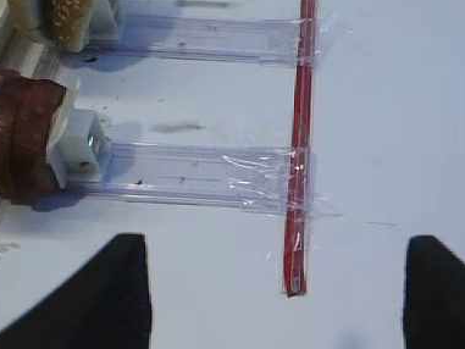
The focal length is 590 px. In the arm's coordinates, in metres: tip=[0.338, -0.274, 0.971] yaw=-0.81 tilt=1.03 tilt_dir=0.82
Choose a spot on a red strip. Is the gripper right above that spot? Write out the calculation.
Red strip: at (304, 61)
Where the gripper would land: below the picture
Error right in the picture ≈ 0.004 m
Error up in the picture ≈ 0.221 m
Picture right, in the arm's axes = (cos(yaw), sin(yaw)) = (cos(-0.81), sin(-0.81)) = (0.689, -0.724)
Picture up, in the arm's axes = (-sin(yaw), cos(yaw)) = (0.724, 0.689)
Move = error right × picture right + error up × picture up = 0.004 × (0.689, -0.724) + 0.221 × (0.724, 0.689) = (0.163, 0.149) m
New position = tip + move = (0.338, -0.274) + (0.163, 0.149) = (0.501, -0.125) m
Length of the move = √(0.163² + 0.149²) = 0.221 m
Lined up (within 0.02 m)? 0.221 ≥ 0.02, so no
